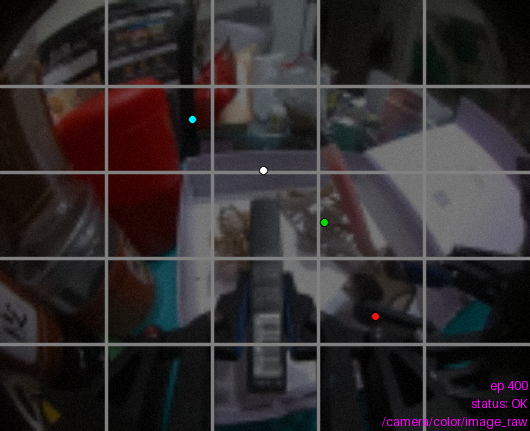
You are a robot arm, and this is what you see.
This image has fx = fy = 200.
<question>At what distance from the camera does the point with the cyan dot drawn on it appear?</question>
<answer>238 mm.</answer>
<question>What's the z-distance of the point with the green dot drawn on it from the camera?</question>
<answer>184 mm.</answer>
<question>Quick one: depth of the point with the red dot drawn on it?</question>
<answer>99 mm.</answer>
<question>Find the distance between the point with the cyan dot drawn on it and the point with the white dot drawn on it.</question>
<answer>128 mm.</answer>
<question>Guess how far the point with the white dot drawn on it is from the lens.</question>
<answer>224 mm.</answer>
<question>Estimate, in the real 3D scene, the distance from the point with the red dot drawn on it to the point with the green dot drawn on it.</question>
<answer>103 mm.</answer>
